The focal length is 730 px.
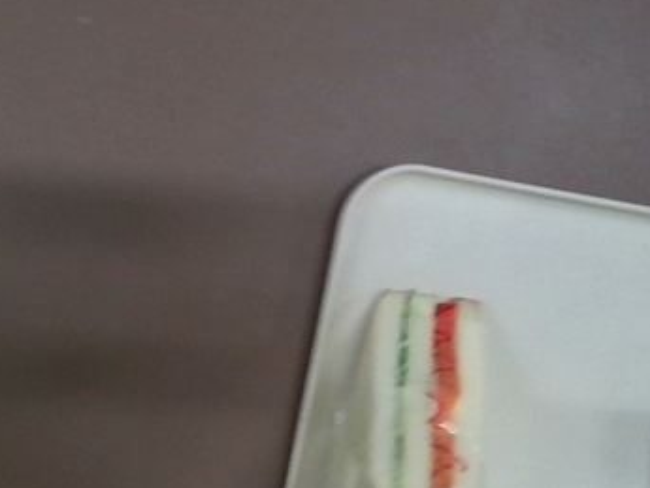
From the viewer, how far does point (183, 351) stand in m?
0.38

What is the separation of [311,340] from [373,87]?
13.2cm

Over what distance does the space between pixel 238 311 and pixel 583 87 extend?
20.3cm

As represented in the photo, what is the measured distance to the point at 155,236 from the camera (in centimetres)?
37.2

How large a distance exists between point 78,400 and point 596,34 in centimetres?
32.1

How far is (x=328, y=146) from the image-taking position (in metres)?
0.37

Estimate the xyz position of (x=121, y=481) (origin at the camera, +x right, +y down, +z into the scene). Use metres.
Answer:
(-0.110, 0.129, 0.386)

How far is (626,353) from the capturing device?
0.39 meters

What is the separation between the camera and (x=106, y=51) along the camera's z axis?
0.36 m

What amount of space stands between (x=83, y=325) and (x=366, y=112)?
0.18m

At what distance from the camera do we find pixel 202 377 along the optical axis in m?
0.38

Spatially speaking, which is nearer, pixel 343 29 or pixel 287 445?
pixel 343 29

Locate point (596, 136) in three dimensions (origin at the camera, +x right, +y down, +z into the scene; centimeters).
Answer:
(13.1, -5.3, 37.5)

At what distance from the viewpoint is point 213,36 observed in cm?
36.2

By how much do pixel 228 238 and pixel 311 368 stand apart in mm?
80

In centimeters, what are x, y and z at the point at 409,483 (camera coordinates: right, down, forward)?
(4.0, 11.4, 35.7)

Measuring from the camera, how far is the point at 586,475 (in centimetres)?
39.4

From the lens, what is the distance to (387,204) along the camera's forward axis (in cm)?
37.3

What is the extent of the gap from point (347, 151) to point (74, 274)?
0.15 m
